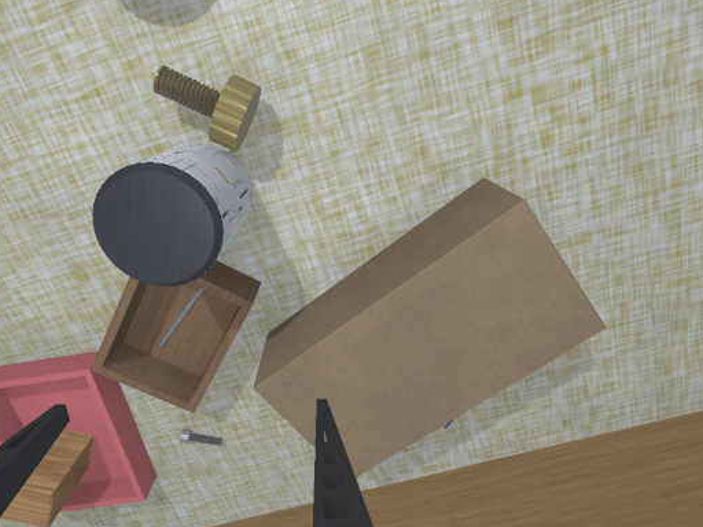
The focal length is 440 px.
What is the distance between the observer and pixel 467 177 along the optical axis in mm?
355

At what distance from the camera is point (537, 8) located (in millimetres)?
315

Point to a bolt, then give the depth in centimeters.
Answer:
(203, 99), 29.6 centimeters

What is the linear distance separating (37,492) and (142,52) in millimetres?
362

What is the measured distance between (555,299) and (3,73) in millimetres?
423

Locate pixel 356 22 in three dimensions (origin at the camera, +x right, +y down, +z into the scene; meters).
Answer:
(0.003, -0.169, 0.312)

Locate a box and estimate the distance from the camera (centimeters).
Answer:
(427, 327), 30.7 centimeters

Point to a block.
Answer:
(52,481)

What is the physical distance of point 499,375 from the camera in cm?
32.4

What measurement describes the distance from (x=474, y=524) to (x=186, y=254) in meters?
1.957

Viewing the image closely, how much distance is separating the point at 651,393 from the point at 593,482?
5.294ft

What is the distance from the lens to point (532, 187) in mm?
360

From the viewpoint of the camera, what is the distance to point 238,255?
0.370 m

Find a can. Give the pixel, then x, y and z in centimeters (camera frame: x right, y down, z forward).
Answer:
(172,213), at (-10.0, -2.8, 24.3)

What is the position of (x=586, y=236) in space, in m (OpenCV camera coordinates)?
(0.196, -0.022, 0.377)

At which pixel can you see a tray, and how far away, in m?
[186,345], 0.394 m

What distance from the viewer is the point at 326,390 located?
32.3 centimetres

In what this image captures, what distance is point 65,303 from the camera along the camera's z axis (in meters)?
0.378

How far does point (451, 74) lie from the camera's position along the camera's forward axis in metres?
0.327
